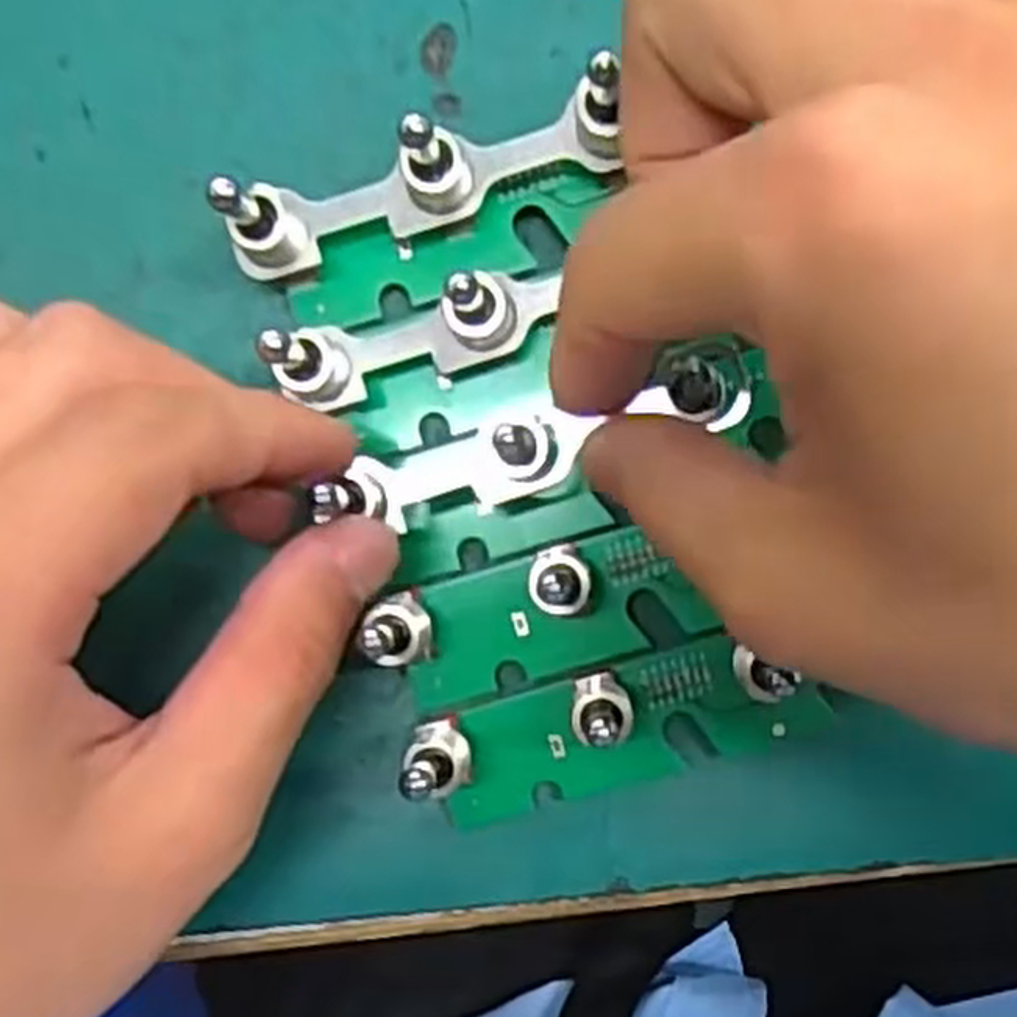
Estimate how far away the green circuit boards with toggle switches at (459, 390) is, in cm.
23.1
